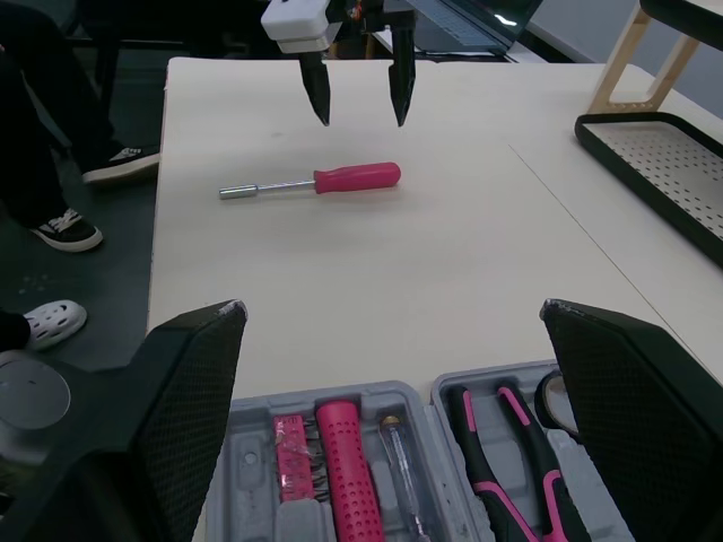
### Estimate depth: pixel x=495, y=418. I need it in mm.
About 265 millimeters from the camera.

### Which has the larger depth value, pixel x=559, y=166 or pixel x=141, y=359?
Pixel x=559, y=166 is further.

### Give me the range from the camera to pixel x=368, y=513. I need it in mm.
About 215 millimeters.

